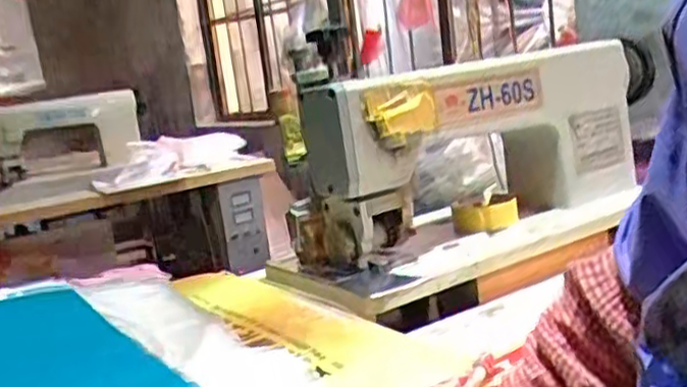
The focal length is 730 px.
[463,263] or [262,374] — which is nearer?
[262,374]

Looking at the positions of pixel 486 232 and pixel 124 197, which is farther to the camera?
pixel 124 197

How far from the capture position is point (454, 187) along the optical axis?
1.817 metres

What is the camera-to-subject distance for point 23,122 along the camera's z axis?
8.498ft

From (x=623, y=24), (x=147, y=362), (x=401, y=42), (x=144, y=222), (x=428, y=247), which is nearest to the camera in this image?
(x=147, y=362)

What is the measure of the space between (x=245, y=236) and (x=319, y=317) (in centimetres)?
182.6

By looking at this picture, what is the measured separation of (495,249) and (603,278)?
1.464ft

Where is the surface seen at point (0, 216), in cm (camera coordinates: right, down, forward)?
(-111.0, 7.4, 236.0)

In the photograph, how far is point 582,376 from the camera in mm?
365

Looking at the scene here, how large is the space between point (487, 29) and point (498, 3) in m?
0.098

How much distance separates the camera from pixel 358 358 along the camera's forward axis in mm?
621

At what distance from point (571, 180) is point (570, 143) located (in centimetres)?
4.8

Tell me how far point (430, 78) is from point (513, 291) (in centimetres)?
24.7

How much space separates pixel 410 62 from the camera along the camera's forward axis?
229.5cm

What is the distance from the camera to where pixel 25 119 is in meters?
2.575

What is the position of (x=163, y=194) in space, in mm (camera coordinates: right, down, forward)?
(-624, 2, 2531)

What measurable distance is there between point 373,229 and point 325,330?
0.145 metres

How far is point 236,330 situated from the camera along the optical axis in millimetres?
719

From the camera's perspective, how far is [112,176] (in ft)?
8.062

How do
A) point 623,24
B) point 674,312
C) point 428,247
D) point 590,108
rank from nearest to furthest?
point 674,312
point 428,247
point 590,108
point 623,24

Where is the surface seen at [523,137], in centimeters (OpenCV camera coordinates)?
(21.9, -6.8, 88.7)

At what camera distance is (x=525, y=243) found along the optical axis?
81.7 centimetres
